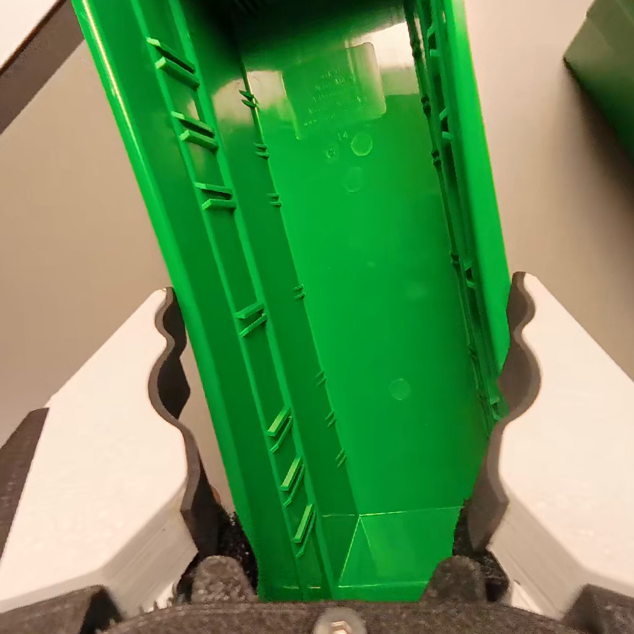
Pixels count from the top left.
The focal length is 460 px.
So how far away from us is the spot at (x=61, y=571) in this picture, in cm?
6.2 centimeters
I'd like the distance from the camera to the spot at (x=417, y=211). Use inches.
7.6 inches
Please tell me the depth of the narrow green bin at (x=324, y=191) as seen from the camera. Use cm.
20.1 centimeters
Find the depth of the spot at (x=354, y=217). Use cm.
20.1 centimeters
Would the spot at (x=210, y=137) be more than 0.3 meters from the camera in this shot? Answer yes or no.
no
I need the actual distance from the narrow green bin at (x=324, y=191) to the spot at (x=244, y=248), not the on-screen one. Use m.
0.050 meters
